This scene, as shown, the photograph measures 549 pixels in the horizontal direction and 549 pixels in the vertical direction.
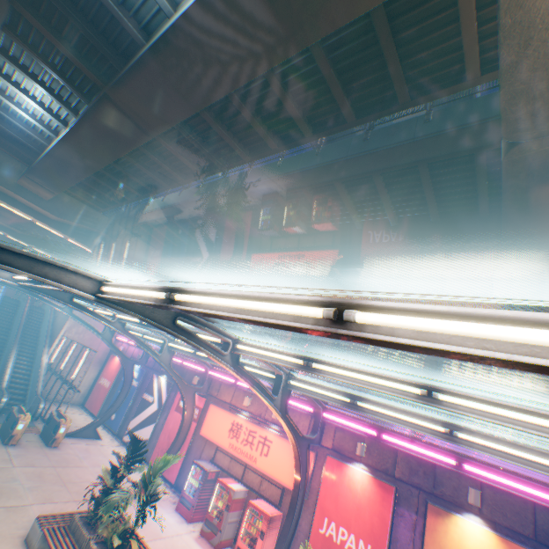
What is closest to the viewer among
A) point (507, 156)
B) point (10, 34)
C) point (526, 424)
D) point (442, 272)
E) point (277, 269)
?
point (526, 424)

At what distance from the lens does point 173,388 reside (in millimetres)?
18286

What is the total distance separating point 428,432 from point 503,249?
7154 mm

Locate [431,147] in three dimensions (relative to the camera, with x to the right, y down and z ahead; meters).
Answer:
(5.82, -4.72, 10.44)

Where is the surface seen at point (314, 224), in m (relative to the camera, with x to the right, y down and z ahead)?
(2.34, -2.92, 16.50)

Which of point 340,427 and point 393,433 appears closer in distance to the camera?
point 393,433

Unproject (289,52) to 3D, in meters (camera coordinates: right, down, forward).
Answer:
(0.39, -5.62, 7.11)

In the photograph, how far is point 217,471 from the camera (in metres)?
13.3

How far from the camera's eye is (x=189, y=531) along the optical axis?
1156 centimetres

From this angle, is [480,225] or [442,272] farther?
[442,272]

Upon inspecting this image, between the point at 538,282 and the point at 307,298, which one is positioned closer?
the point at 307,298

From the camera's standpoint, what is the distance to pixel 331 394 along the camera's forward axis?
327 inches

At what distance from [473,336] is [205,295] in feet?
8.36

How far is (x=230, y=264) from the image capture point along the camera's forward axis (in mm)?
22314

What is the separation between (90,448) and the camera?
16095mm

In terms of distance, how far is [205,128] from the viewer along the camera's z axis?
1264 centimetres

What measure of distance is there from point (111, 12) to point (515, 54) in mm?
11076

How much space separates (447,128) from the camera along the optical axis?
10385mm

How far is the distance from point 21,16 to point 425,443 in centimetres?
2054

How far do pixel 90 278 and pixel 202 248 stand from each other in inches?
734

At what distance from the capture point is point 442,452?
28.5ft

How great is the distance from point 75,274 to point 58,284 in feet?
1.01

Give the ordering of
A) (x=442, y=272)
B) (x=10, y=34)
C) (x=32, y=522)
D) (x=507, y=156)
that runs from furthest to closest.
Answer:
(x=442, y=272), (x=10, y=34), (x=32, y=522), (x=507, y=156)
